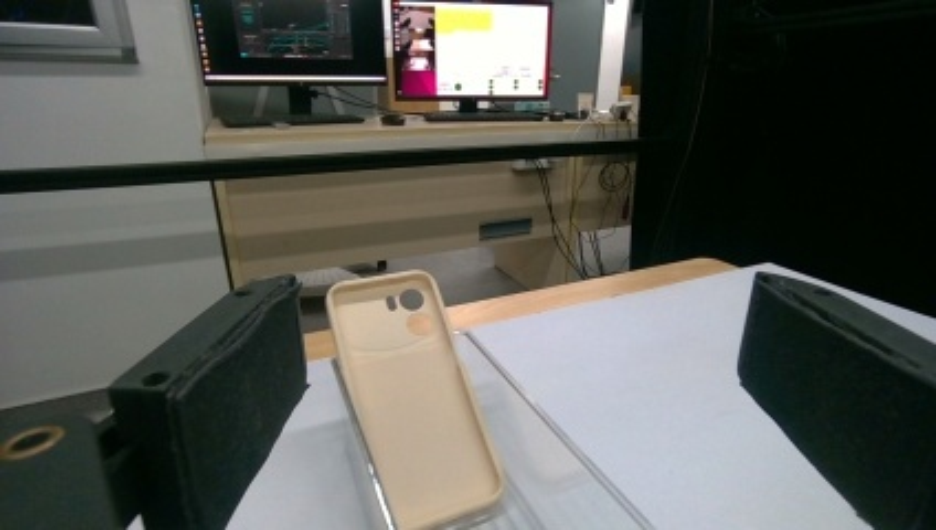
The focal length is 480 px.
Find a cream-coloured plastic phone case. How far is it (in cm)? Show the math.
Position in the image: (418, 411)
Edge pixels: (358, 414), (466, 376)
Apparent size = sqrt((466 - 358)^2 + (414 - 376)^2) = 114 px
Actual size: about 7.4 cm
Distance = focal length * actual size / apparent size = 480 * 7.4 / 114 = 31.2 cm
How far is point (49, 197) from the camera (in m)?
1.149
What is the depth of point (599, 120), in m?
1.808
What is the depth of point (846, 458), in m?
0.071
